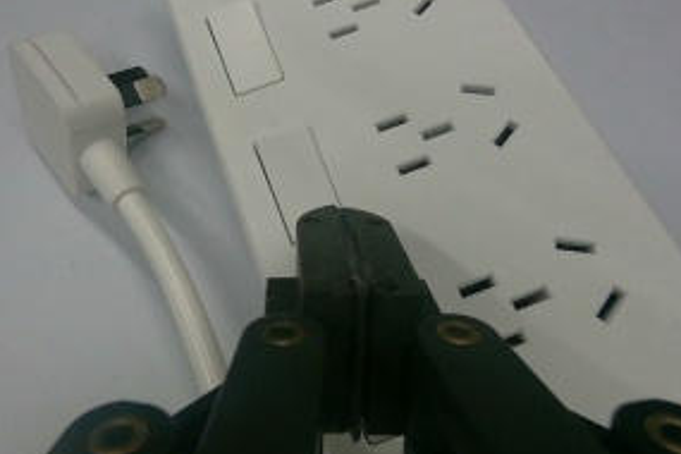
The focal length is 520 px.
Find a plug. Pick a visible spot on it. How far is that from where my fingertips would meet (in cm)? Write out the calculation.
Where the fingertips would meet: pixel (334, 251), depth ≈ 11.2 cm
Plug: pixel (72, 99), depth ≈ 12.7 cm
Forward = object depth − fingertip depth = 12.7 − 11.2 = 1.5 cm
Right of the fingertips ≈ -6.3 cm
Down from the fingertips ≈ -3.7 cm
Straight-line distance = √(forward² + right² + down²) = √(1.5² + (-6.3)² + (-3.7)²) = 7.5 cm
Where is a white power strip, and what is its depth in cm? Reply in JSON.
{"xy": [390, 108], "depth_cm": 12.8}
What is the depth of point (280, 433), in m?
0.055
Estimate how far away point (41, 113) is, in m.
0.138
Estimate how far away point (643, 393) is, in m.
0.098
